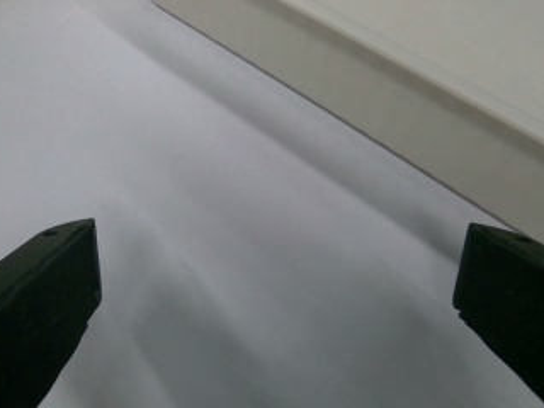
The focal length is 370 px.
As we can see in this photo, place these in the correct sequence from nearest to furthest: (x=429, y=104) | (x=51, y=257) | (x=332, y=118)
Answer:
1. (x=51, y=257)
2. (x=429, y=104)
3. (x=332, y=118)

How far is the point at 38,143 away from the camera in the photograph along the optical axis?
0.122m

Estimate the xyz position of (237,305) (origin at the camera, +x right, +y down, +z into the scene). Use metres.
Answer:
(-0.010, 0.029, 0.106)

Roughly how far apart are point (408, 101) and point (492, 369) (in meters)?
0.076

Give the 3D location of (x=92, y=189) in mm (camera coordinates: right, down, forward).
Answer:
(-59, -5, 116)

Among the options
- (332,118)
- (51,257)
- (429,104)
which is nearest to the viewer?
(51,257)

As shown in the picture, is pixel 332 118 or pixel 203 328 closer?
pixel 203 328

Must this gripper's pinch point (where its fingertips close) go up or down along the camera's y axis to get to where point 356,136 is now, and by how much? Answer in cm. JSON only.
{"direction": "up", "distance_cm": 3.2}

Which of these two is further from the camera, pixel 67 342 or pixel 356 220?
pixel 356 220

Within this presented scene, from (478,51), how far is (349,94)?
64mm

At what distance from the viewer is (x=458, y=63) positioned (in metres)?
0.143

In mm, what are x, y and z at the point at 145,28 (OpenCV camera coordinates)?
(-51, -71, 143)

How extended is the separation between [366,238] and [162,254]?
0.063m

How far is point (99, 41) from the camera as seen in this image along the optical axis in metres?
0.140

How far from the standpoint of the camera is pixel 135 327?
0.335 feet

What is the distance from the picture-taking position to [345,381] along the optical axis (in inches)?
3.98

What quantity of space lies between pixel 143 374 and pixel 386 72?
0.344 ft

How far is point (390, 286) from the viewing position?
0.366 ft

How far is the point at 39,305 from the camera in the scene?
0.177ft

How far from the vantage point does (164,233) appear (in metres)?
0.113

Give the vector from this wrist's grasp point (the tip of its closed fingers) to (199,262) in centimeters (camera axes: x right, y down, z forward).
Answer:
(-2.0, 0.9, -0.3)

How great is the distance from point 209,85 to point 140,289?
3.00 inches

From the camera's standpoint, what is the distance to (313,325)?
106 mm

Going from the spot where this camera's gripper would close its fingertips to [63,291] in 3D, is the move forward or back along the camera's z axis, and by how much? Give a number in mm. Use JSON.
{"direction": "back", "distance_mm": 53}

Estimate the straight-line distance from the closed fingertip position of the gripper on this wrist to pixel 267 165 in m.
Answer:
0.024

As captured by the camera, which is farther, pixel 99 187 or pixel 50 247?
pixel 99 187

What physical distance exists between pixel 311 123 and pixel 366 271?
0.175 feet
